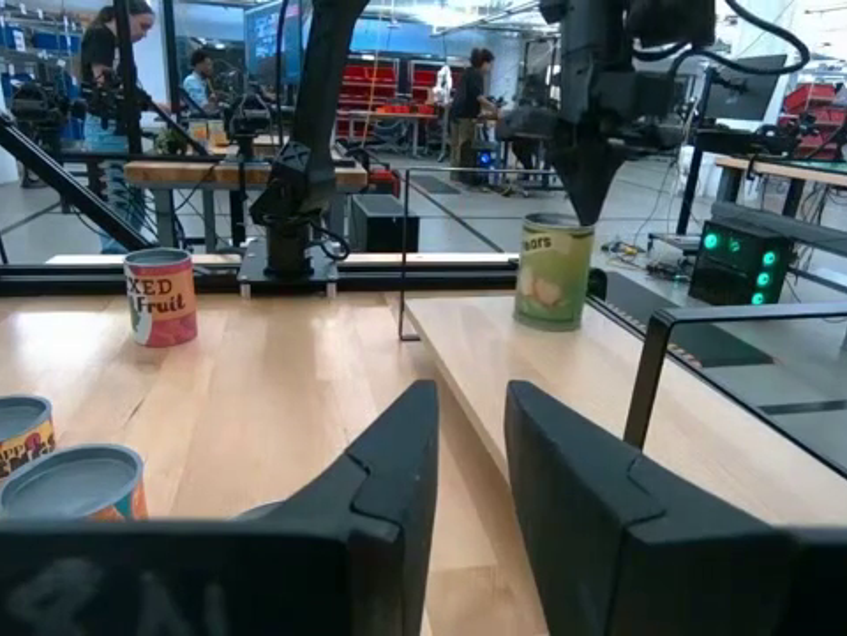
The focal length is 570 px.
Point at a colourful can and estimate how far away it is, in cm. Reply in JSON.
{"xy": [80, 484], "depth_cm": 28.7}
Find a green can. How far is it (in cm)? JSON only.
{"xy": [554, 235], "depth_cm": 52.5}
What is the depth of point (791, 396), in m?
2.316
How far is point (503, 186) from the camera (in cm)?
424.1
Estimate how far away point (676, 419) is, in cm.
39.2
